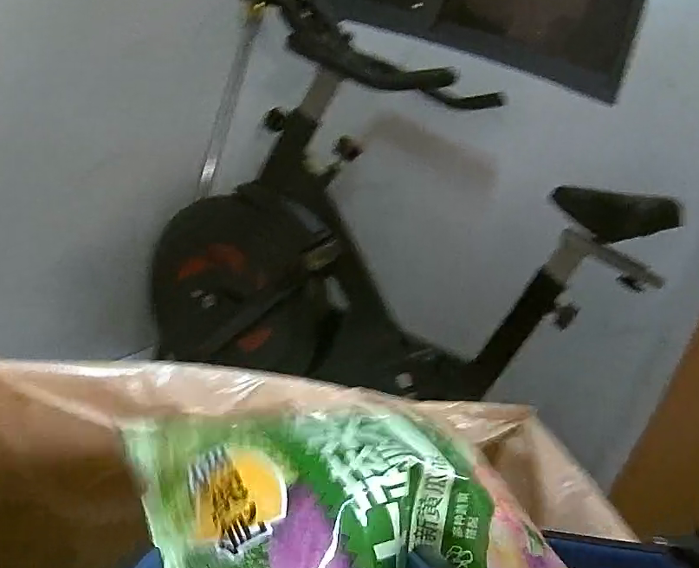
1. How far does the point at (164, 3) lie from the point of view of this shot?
Around 130 centimeters.
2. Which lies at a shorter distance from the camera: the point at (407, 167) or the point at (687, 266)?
The point at (687, 266).
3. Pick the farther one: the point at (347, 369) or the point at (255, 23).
The point at (255, 23).
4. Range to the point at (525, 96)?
Around 132 centimeters.
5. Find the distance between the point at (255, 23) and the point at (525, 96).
Around 70 centimeters.
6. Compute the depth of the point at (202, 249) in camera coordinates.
Around 140 centimeters.
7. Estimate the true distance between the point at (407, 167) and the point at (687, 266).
Around 65 centimeters.
